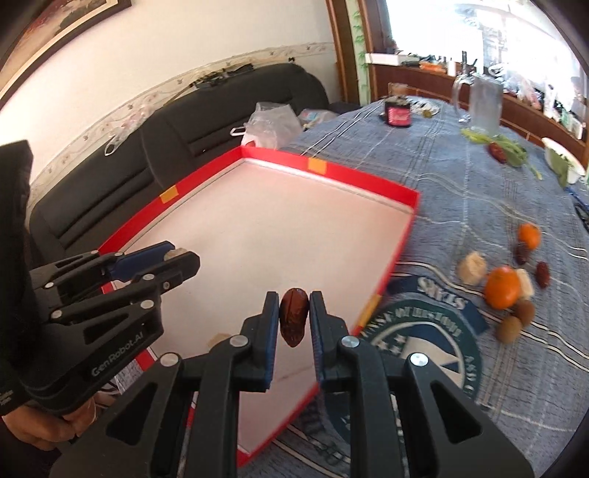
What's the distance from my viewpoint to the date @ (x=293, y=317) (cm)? That's 11.2 cm.
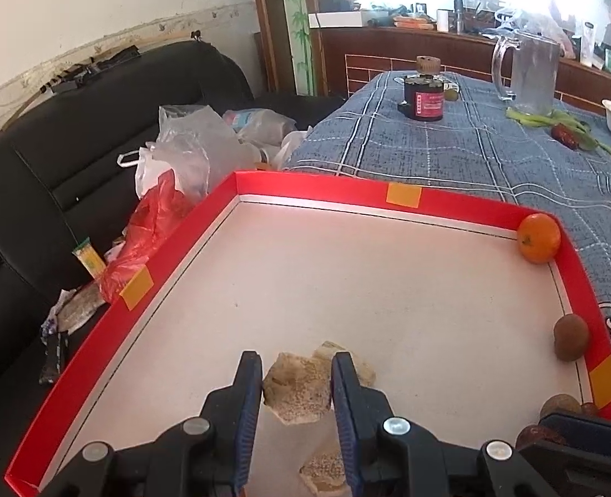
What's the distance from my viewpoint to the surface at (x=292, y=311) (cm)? That's 18.3 cm.
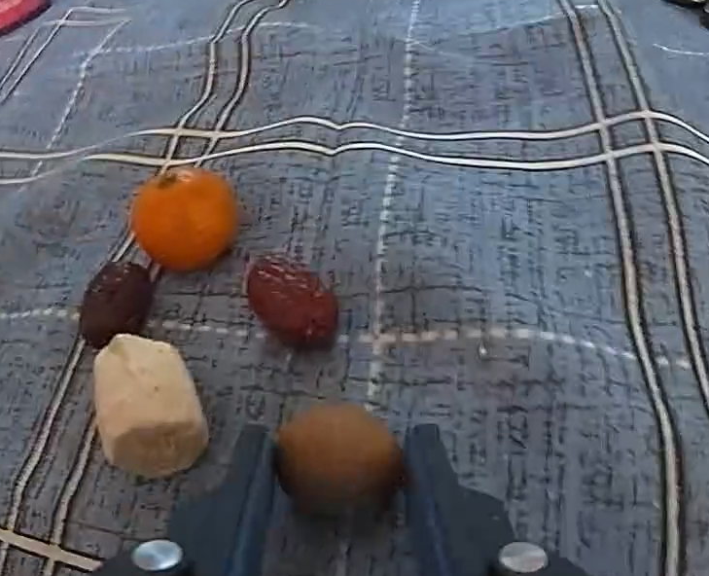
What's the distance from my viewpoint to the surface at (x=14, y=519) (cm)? That's 12.6 cm.
